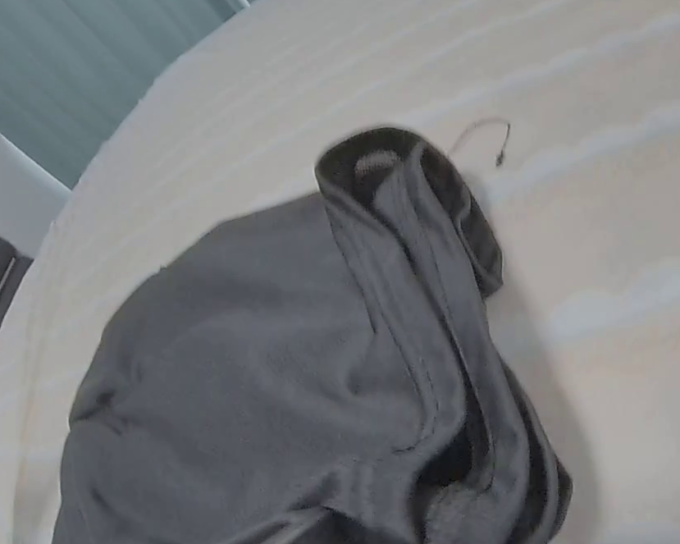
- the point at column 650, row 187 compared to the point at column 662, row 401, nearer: the point at column 662, row 401
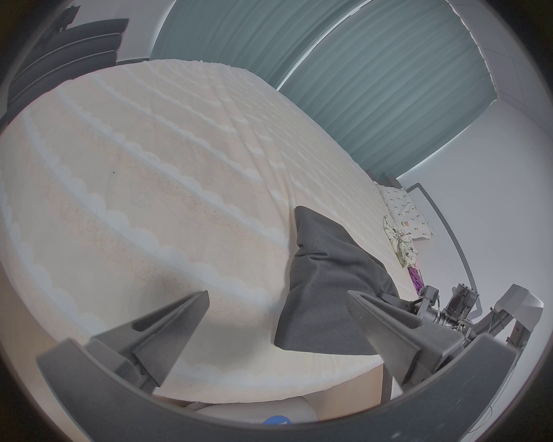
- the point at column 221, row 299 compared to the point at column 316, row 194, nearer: the point at column 221, row 299
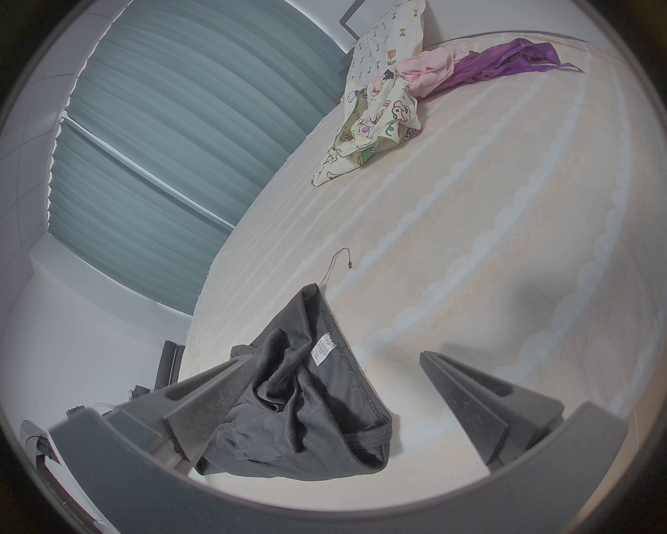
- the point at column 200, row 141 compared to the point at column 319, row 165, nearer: the point at column 319, row 165
